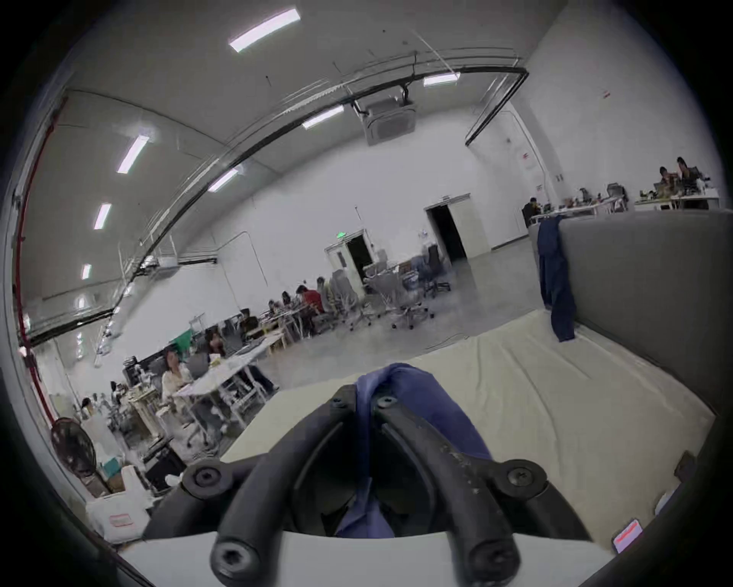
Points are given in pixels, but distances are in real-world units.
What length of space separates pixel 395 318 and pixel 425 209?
14.307 feet

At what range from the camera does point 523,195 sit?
5.864 meters

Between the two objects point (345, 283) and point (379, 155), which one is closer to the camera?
point (345, 283)

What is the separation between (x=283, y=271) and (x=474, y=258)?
22.201 ft

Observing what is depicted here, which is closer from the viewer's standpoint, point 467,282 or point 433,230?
point 467,282

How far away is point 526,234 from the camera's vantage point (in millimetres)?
6168

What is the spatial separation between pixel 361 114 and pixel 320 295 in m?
3.858

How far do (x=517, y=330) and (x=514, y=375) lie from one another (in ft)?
1.296

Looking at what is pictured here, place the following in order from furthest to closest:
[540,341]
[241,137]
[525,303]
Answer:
[241,137]
[525,303]
[540,341]

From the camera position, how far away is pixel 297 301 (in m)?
5.481

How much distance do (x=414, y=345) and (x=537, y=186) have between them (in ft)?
24.167

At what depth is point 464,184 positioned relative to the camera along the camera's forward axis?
620.7 centimetres

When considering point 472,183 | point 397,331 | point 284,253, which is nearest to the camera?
point 397,331

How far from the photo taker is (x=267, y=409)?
1251mm

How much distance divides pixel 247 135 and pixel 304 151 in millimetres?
2501

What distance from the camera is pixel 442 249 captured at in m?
7.078

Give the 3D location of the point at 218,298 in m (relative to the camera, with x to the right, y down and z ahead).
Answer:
(-6.653, 0.196, 8.247)

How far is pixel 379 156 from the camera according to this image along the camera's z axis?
6389 mm

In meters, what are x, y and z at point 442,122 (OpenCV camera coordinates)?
(2.670, -6.014, 5.774)

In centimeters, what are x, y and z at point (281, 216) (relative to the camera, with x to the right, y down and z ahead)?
(-310.7, -280.4, 720.2)

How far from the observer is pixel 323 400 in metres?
1.169

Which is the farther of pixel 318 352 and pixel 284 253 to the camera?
pixel 284 253

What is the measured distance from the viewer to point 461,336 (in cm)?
225.6
